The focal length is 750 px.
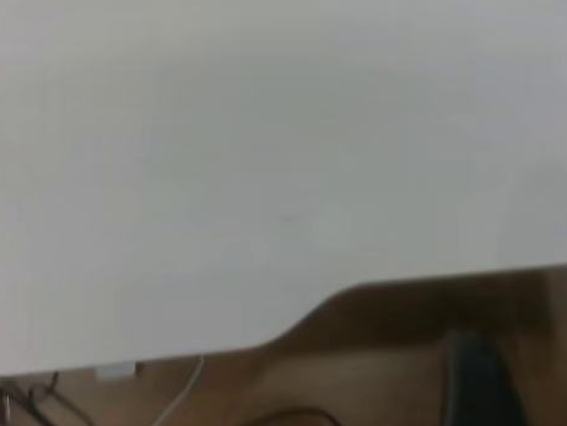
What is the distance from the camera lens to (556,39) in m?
0.400

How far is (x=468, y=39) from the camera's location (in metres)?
0.413

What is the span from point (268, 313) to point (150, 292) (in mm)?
65

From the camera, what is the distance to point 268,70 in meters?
0.426

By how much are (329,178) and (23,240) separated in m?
0.172

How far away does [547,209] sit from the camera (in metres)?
0.378

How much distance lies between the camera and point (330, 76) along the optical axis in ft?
1.379

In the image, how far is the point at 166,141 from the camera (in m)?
0.425

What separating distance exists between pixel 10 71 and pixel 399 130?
0.755ft

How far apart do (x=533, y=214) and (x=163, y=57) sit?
0.224 meters

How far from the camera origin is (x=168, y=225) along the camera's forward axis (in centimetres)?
41.3

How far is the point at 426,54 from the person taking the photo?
1.364 feet

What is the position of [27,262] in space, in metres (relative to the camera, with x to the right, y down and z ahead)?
(-0.139, 0.027, 0.423)

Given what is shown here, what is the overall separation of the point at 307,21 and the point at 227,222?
0.125m

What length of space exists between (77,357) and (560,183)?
10.49 inches

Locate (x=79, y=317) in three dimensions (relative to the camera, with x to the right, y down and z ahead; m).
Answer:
(-0.108, 0.056, 0.409)

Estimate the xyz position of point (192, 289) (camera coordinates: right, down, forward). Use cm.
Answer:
(-4.8, 4.0, 40.2)

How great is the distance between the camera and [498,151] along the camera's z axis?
0.392 meters
